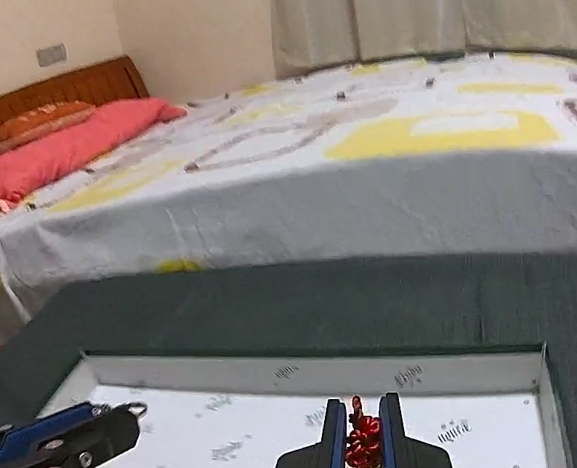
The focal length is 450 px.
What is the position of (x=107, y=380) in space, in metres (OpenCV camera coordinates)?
(-0.147, 0.109, 0.319)

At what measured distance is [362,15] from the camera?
159.4cm

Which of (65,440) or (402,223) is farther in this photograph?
(402,223)

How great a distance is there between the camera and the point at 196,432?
253mm

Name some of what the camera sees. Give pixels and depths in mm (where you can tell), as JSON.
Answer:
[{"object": "tray", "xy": [557, 440], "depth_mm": 153}, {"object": "red knotted charm", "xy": [362, 445]}]

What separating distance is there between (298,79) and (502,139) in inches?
57.69

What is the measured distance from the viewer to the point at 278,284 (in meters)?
0.43

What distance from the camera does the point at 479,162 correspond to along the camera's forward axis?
384 mm

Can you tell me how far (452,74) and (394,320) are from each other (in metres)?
0.96

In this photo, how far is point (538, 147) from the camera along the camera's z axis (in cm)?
36.2

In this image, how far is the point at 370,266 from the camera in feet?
1.35

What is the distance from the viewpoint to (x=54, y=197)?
0.89 metres

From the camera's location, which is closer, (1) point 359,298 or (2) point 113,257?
(1) point 359,298

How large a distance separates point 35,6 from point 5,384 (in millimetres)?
1974

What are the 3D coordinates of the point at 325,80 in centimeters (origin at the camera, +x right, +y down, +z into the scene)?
(11.1, -53.7, 148.4)

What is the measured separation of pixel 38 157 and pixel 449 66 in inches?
51.18

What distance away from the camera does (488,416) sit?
0.660 ft

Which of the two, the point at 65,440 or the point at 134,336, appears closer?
the point at 65,440
